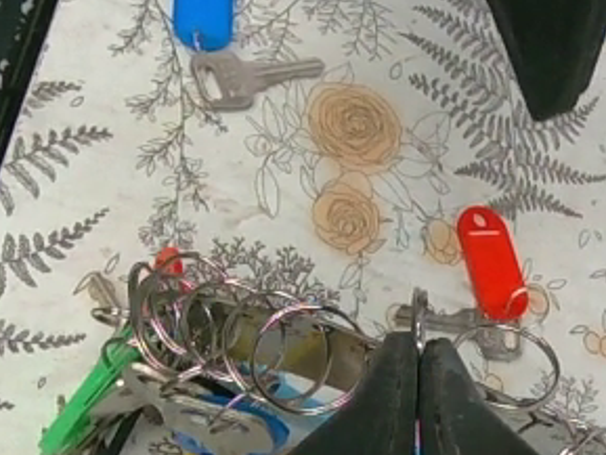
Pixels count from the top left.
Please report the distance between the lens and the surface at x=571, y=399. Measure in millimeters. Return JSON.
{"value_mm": 299}
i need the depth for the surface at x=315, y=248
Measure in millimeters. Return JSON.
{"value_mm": 294}
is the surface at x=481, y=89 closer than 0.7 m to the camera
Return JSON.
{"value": true}
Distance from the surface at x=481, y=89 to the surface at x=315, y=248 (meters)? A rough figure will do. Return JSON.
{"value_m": 0.11}
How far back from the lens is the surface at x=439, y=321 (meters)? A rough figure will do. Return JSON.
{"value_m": 0.30}
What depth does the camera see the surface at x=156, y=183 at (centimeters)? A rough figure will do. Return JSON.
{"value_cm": 29}
